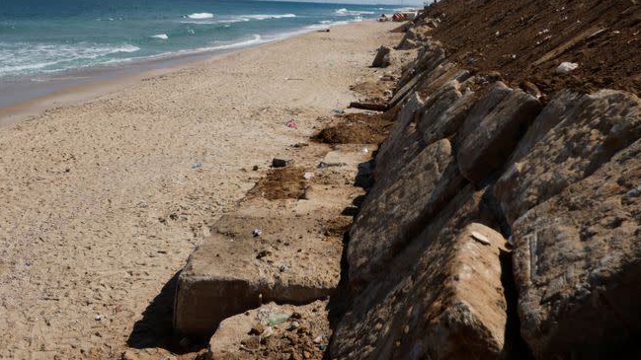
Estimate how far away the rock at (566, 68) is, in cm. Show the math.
Endpoints: (555, 69), (578, 67)
Real size: about 22.5 cm
Size in the image = sqrt((578 - 555)^2 + (69 - 67)^2) = 23 px
Focal length: about 640 px
Depth = focal length * real size / size in the image = 640 * 22.5 / 23 = 626.1 cm
